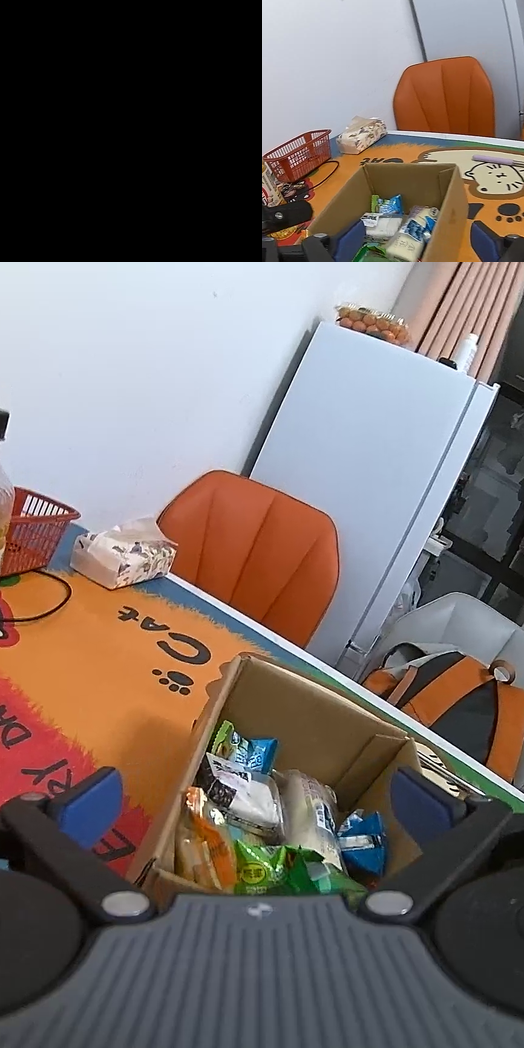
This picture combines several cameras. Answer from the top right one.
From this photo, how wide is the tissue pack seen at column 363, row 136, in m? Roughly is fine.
Around 0.09 metres
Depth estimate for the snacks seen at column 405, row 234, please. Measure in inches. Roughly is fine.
Around 12 inches
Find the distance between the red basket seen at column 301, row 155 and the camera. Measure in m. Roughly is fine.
Around 0.63 metres
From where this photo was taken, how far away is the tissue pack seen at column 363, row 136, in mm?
Around 704 millimetres
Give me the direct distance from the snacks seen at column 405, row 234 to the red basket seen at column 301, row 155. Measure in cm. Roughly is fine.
Around 47 centimetres
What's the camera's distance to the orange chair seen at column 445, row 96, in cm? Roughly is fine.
Around 115 centimetres
